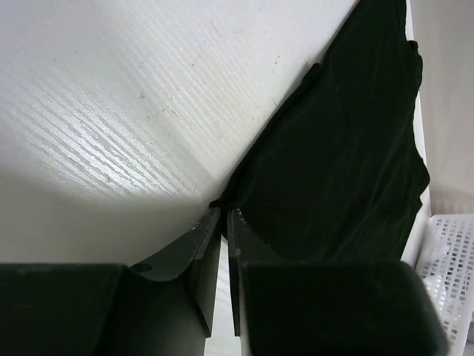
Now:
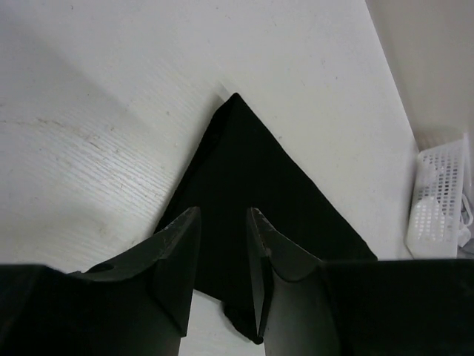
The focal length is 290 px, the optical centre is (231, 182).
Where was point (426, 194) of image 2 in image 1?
[433, 273]
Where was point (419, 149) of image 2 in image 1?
[432, 212]
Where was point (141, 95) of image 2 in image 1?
out of view
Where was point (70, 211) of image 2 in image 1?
out of view
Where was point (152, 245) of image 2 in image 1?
on the gripper
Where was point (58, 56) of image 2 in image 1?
out of view
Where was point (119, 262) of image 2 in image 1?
on the gripper
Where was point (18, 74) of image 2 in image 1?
out of view
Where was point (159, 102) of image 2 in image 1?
out of view
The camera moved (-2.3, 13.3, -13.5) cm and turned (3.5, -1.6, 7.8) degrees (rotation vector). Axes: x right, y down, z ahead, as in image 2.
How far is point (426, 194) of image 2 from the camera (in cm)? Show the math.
Match in image 1: (433, 273)
Lens distortion: small
Without the rotation = (433, 273) rotated by (-3.5, 1.6, -7.8) degrees = (461, 265)
Disparity in y = 265 - 194 = 71 px
Pixels from centre = 265 - 182 = 83 px
Depth = (focal length * move down - pixels from centre * move ahead) / disparity = (290 * 13.3 - 83 * (-13.5)) / 71 = (3857 - (-1120.5)) / 71 = 4977.5 / 71 = 70.1 cm
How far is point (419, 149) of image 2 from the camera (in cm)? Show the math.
Match in image 1: (432, 212)
Lens distortion: small
Without the rotation = (432, 212) rotated by (-3.5, 1.6, -7.8) degrees = (449, 202)
Disparity in y = 202 - 149 = 53 px
Pixels from centre = 202 - 182 = 20 px
Depth = (focal length * move down - pixels from centre * move ahead) / disparity = (290 * 13.3 - 20 * (-13.5)) / 53 = (3857 - (-270)) / 53 = 4127 / 53 = 77.9 cm
